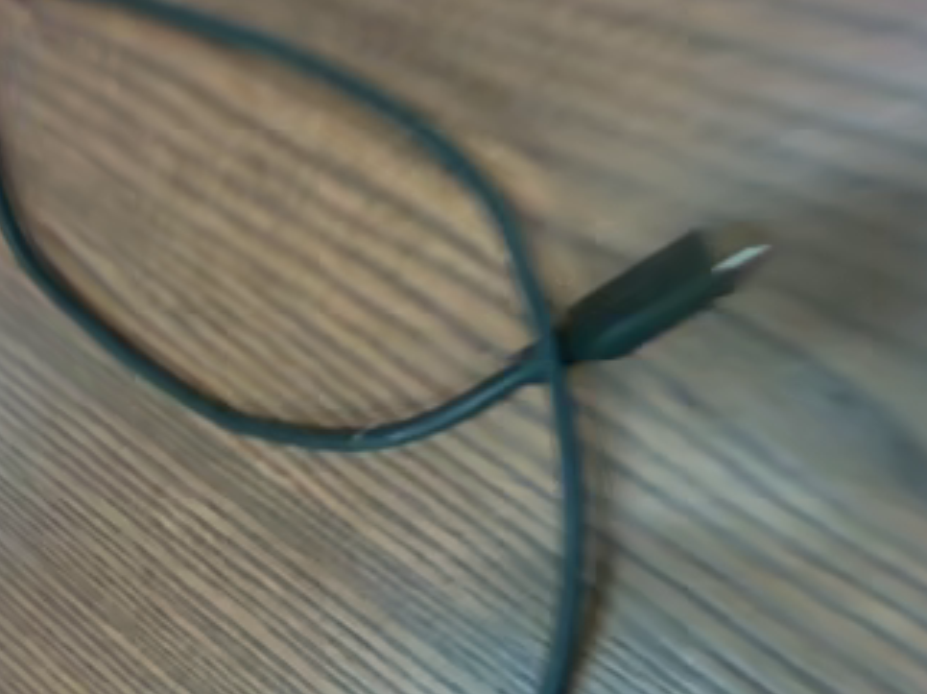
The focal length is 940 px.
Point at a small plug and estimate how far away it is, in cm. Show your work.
Location: (672, 286)
Opposite edges: (561, 351), (757, 234)
Span in the image = sqrt((757 - 561)^2 + (351 - 234)^2) = 228 px
Actual span ≈ 3.5 cm
Depth = focal length * actual span / span in the image = 940 * 3.5 / 228 = 14.4 cm
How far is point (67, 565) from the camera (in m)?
0.205
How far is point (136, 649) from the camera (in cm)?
19.9
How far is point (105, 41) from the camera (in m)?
0.189
